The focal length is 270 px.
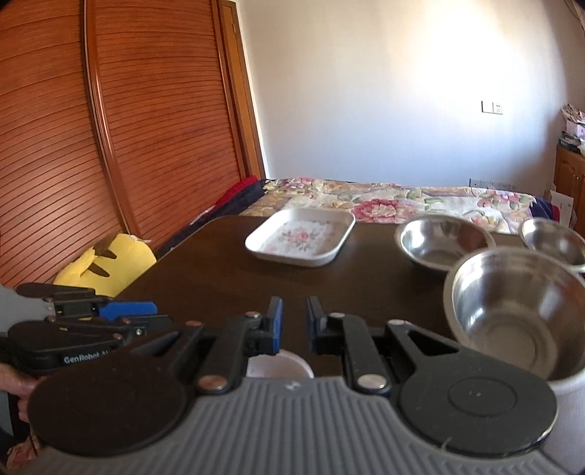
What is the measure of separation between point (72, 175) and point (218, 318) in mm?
757

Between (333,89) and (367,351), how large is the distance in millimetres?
2149

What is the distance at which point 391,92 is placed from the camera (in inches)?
65.68

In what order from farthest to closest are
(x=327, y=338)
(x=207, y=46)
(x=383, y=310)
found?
(x=207, y=46), (x=383, y=310), (x=327, y=338)

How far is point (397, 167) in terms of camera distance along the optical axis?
1.927 meters

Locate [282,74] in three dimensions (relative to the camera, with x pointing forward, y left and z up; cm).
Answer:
(193.9, 10.2, 136.1)

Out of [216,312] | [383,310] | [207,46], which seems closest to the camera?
[383,310]

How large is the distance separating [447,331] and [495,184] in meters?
2.003

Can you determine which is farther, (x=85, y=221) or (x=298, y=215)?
(x=85, y=221)

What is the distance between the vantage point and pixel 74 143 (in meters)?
0.611

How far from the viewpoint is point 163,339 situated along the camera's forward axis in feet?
0.246

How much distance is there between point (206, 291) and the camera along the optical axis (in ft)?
1.142

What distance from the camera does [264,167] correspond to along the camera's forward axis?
2.435 metres

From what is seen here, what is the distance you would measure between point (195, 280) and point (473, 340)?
36.0 centimetres

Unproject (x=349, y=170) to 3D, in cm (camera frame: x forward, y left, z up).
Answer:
(211.8, -44.3, 56.6)

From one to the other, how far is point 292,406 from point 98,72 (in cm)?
102.2

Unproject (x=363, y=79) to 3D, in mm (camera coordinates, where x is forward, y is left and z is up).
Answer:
(1703, -509, 1183)

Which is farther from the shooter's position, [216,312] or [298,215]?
[298,215]

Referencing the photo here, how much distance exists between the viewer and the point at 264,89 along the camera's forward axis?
207.3 centimetres

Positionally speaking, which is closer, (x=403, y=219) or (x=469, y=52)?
(x=403, y=219)

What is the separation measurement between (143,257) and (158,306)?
0.451 meters

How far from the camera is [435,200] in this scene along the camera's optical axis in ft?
3.652

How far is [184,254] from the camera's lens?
452 millimetres
